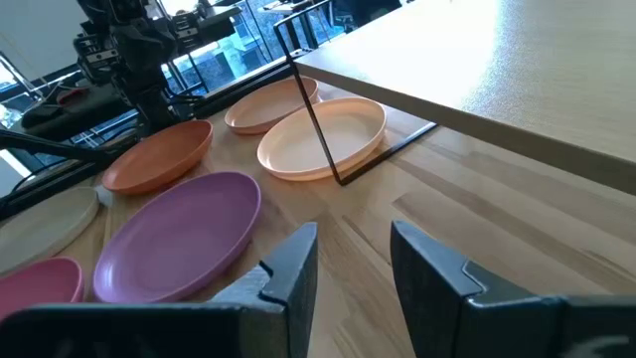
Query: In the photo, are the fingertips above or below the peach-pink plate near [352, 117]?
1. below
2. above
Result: 1
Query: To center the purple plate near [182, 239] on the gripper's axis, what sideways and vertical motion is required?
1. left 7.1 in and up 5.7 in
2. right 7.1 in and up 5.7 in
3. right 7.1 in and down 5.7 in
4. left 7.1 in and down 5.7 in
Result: 4
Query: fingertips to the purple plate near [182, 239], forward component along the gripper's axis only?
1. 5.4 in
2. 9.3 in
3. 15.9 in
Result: 2
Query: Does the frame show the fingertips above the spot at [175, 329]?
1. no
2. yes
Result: 2
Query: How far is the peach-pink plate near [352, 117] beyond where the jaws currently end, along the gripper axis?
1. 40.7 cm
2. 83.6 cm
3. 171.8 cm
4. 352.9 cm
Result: 1
